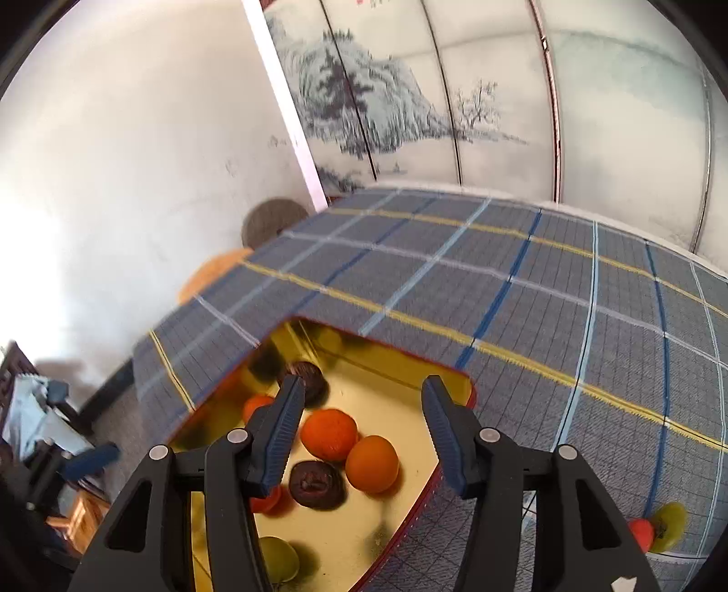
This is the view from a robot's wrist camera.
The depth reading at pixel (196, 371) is 292 mm.
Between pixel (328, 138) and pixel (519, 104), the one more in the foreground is pixel (519, 104).
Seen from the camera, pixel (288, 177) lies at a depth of 1601 mm.
